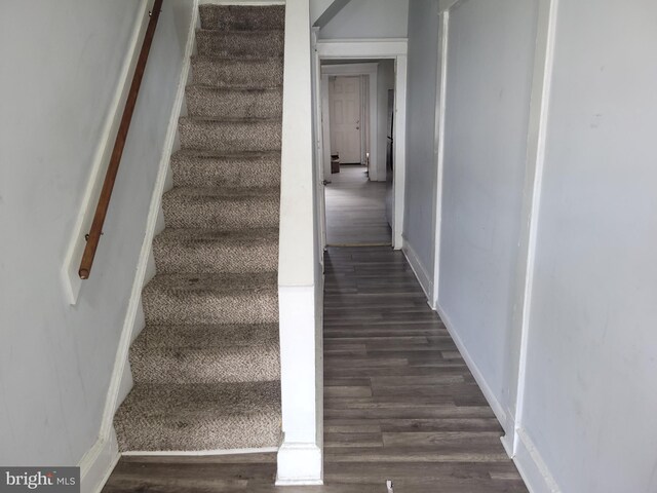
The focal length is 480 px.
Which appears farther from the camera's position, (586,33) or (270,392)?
(270,392)

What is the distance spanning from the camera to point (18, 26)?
4.85ft

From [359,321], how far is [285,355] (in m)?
1.64

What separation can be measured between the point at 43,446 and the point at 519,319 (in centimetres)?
182

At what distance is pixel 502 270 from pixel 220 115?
84.6 inches

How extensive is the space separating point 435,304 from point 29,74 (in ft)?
9.57

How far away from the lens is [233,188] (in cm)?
297

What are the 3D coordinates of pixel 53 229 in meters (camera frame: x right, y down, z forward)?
(-0.95, -0.06, 1.66)

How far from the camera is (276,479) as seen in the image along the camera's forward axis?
1977mm

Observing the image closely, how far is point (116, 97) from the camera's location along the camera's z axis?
2154 millimetres

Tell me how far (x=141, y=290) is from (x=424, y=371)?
1.63 meters

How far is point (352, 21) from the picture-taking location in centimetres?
465

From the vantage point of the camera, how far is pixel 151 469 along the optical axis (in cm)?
203

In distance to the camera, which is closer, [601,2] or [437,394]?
[601,2]

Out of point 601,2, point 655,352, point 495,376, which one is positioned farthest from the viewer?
point 495,376

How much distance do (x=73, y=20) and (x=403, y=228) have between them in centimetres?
383

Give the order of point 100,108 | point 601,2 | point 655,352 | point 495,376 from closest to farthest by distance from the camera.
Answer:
point 655,352 → point 601,2 → point 100,108 → point 495,376

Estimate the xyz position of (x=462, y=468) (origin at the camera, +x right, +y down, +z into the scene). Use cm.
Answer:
(57, 94, 202)

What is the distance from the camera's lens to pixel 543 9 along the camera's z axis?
174 centimetres

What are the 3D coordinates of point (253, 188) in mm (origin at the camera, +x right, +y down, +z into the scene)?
(-472, -363, 2994)

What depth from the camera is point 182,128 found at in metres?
3.11

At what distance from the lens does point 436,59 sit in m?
3.46
